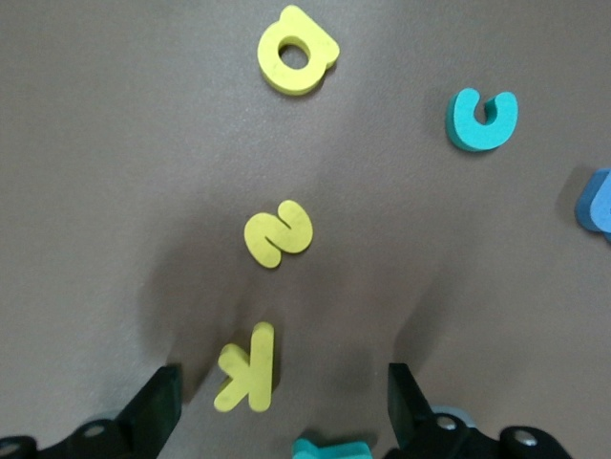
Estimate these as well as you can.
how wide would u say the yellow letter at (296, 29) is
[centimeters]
About 2.5 centimeters.
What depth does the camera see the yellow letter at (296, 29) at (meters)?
It's 0.129 meters away.
